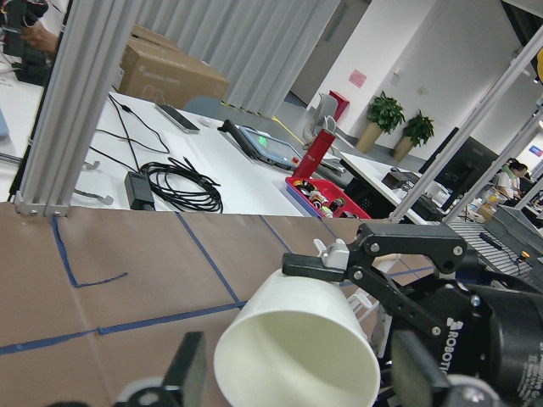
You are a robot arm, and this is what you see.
Measured from the camera, the spot at (204,251) is 722 mm away.
From the spot at (311,180) to the spot at (495,366) it is 1288 mm.
Of the spot at (122,114) and the spot at (405,373), the camera is farther from the spot at (122,114).
In the real scene, the spot at (122,114) and the spot at (204,251) are separated by 670 mm, point to point.
A string stretched from the spot at (405,373) to the spot at (12,338) would measure 442 mm.
